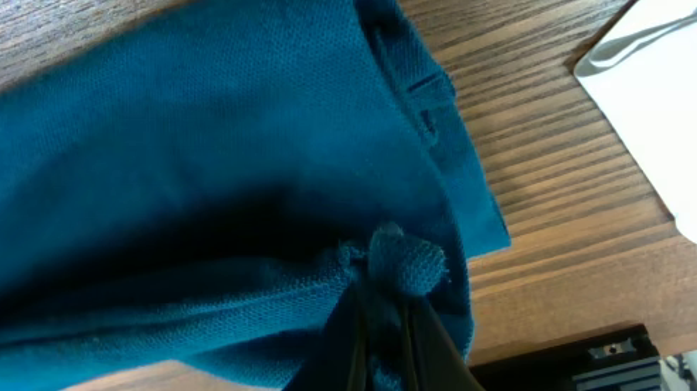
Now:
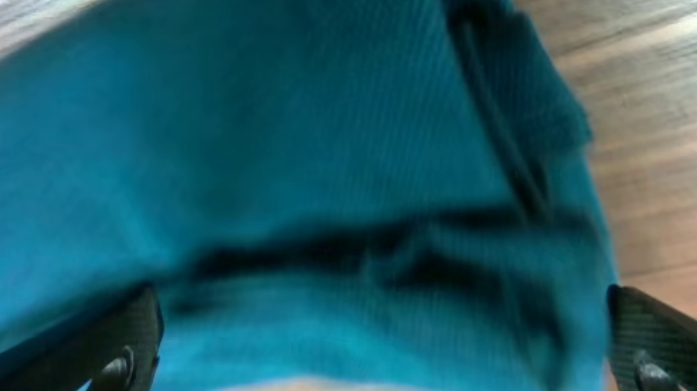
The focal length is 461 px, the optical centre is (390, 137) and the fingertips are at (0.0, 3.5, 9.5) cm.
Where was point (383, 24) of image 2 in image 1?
[328, 20]
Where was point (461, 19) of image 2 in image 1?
[373, 24]
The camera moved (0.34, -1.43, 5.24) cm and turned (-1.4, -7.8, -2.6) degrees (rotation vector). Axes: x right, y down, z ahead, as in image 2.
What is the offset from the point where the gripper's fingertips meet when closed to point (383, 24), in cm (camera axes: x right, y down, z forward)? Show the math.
In image 1: (328, 20)
Lens distortion: small, but the parallax is too slight for a reliable depth
Estimated depth ≈ 7.9 cm
Right of the camera = (x - centre x) · depth / focal length = (383 - 390) · 7.9 / 461 = -0.1 cm
Down from the camera = (y - centre y) · depth / focal length = (24 - 137) · 7.9 / 461 = -1.9 cm
Offset = (right, down, depth) - fingertips = (-0.1, -1.9, 7.9) - (0.0, 3.5, 9.5) = (-0.1, -5.4, -1.6) cm
Between the fingers? no
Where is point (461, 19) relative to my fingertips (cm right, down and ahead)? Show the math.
In image 1: (373, 24)
Lens distortion: small, but the parallax is too slight for a reliable depth
Estimated depth ≈ 8.1 cm
Right of the camera = (x - centre x) · depth / focal length = (461 - 390) · 8.1 / 461 = 1.2 cm
Down from the camera = (y - centre y) · depth / focal length = (19 - 137) · 8.1 / 461 = -2.1 cm
Offset = (right, down, depth) - fingertips = (1.2, -2.1, 8.1) - (0.0, 3.5, 9.5) = (1.2, -5.6, -1.4) cm
Between the fingers? no
